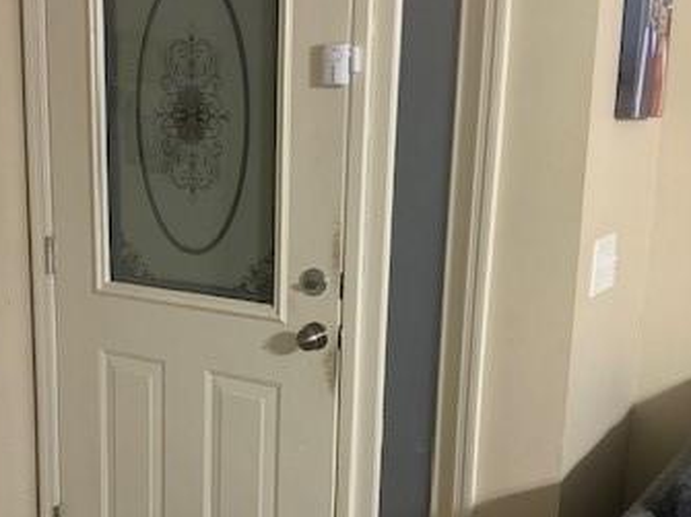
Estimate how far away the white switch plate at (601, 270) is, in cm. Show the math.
Endpoints: (607, 234), (601, 294)
Actual size: about 13.0 cm
Size in pixels = sqrt((607 - 601)^2 + (294 - 234)^2) = 60 px
Focal length: about 1020 px
Distance from the camera = focal length * actual size / size in pixels = 1020 * 13.0 / 60 = 221.0 cm
